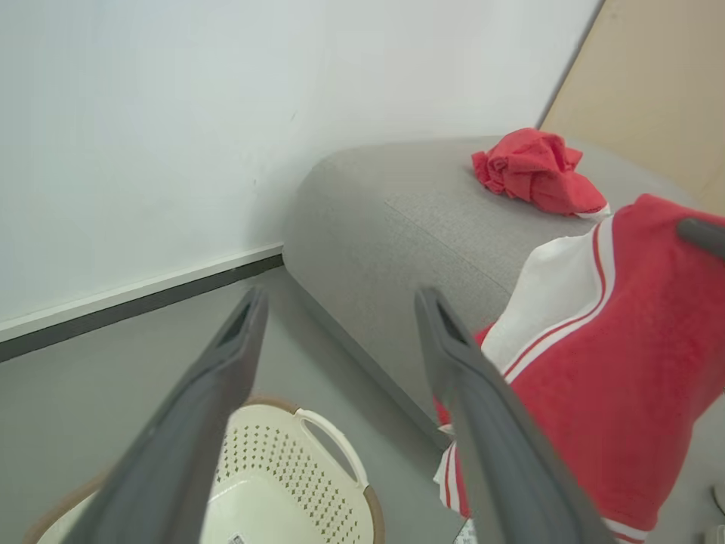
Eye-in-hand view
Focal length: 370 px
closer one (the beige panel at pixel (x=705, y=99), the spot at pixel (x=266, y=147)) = spot at pixel (x=266, y=147)
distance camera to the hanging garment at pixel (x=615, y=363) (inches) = 8
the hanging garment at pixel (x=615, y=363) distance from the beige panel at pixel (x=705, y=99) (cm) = 134
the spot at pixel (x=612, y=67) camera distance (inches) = 45
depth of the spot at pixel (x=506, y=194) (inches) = 22
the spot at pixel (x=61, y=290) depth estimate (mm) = 485
